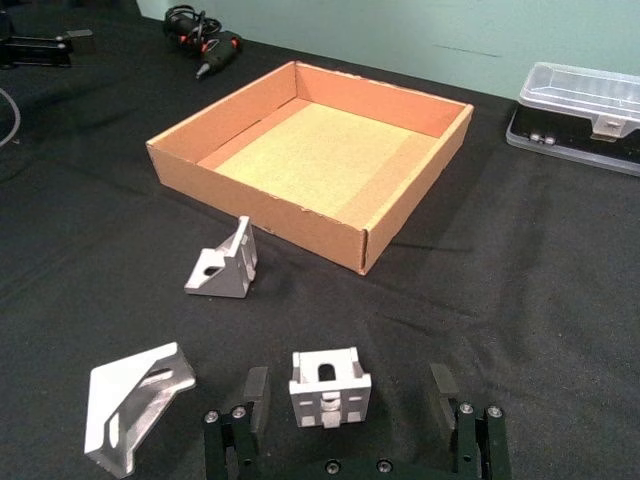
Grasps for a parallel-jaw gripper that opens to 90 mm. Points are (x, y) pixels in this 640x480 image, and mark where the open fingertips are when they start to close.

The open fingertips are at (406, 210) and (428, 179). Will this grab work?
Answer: No

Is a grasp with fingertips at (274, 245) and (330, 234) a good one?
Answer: No

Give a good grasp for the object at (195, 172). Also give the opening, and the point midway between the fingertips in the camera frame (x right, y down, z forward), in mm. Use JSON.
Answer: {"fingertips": [[390, 186], [446, 203]], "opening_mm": 46, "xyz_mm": [77, -36, 308]}

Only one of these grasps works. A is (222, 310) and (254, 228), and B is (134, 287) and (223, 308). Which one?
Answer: A

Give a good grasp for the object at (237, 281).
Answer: [[190, 255], [276, 274]]

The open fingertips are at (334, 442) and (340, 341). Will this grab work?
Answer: Yes

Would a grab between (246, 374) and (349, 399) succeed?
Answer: No

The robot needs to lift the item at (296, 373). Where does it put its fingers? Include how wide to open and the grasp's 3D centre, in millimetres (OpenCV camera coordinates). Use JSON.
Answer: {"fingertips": [[271, 388], [383, 385]], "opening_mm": 56, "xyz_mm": [4, 73, 196]}

